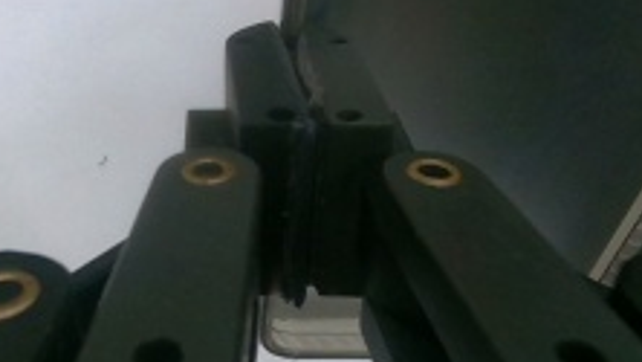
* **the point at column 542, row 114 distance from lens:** 14.9 centimetres
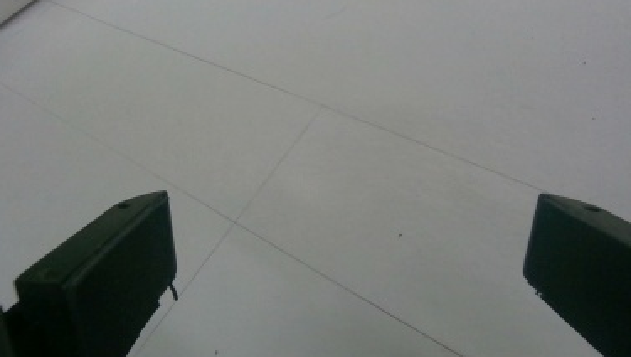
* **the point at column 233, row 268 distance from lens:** 19.0 centimetres
